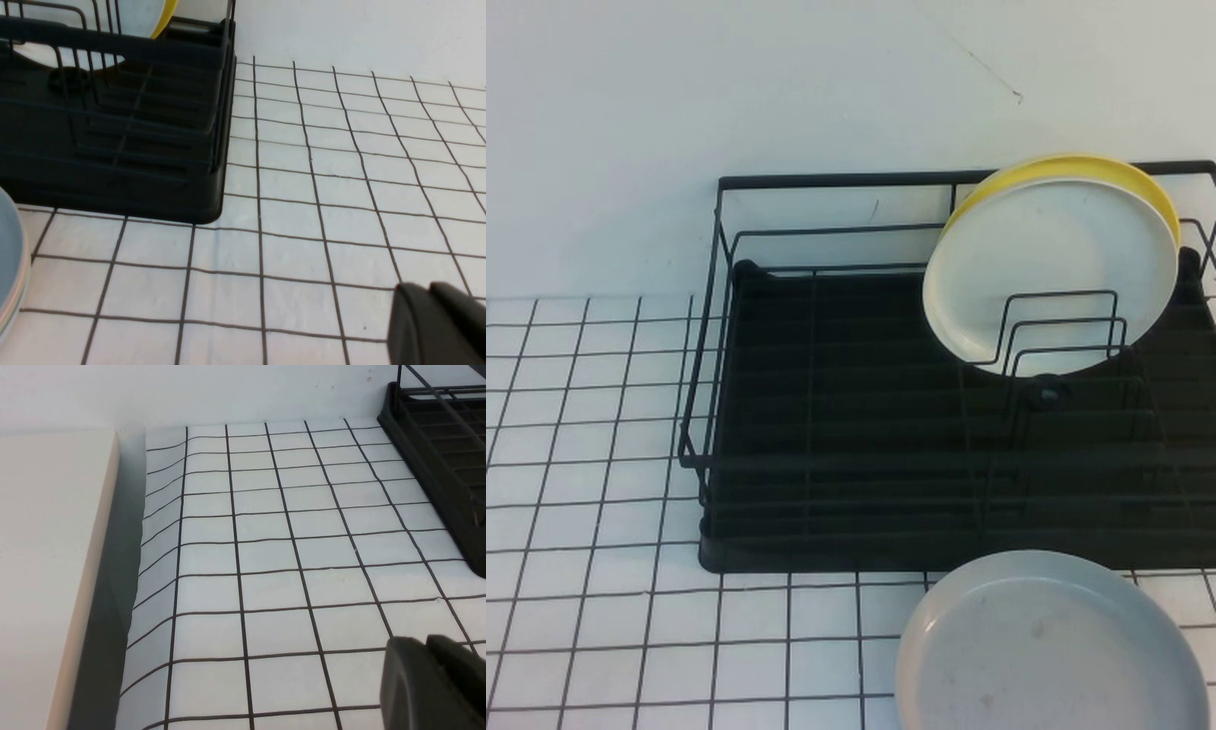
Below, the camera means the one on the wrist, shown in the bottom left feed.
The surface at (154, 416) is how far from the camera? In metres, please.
0.513
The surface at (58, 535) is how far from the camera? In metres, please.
0.374
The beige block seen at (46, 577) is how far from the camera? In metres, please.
0.336
